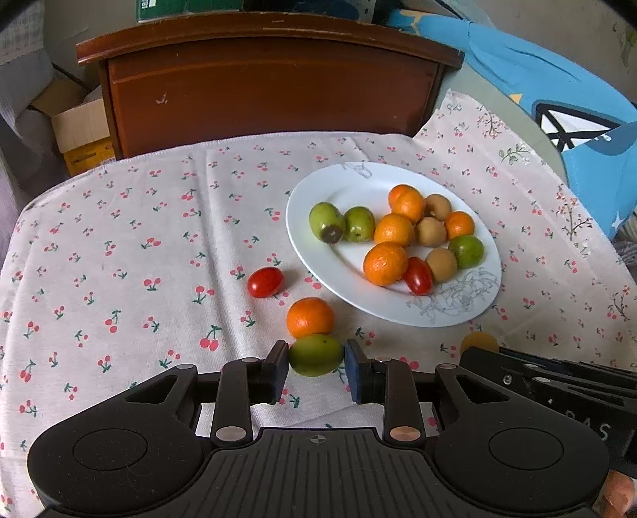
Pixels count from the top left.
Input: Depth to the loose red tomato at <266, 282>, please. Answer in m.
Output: roughly 0.197 meters
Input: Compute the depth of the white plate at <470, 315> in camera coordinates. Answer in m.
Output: roughly 0.203 meters
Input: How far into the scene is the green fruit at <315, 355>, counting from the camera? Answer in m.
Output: roughly 0.145 meters
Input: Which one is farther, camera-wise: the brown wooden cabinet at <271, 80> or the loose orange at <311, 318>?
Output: the brown wooden cabinet
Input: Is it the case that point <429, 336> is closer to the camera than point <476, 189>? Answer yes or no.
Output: yes
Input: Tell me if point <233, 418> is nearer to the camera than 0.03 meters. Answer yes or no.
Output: no
